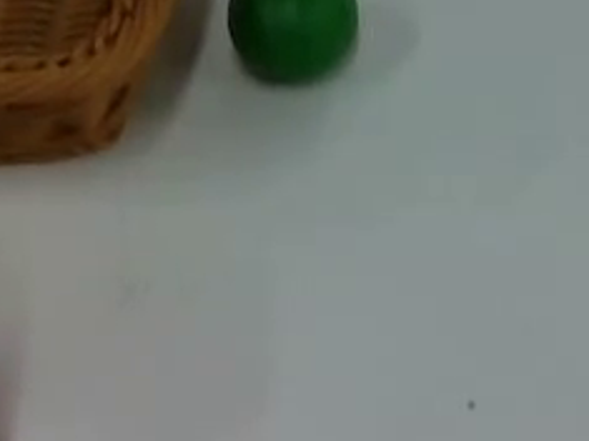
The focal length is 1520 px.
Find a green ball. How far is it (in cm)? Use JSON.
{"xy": [294, 8], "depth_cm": 50.8}
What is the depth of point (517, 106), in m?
0.524
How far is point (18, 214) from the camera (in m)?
0.491
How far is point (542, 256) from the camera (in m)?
0.481
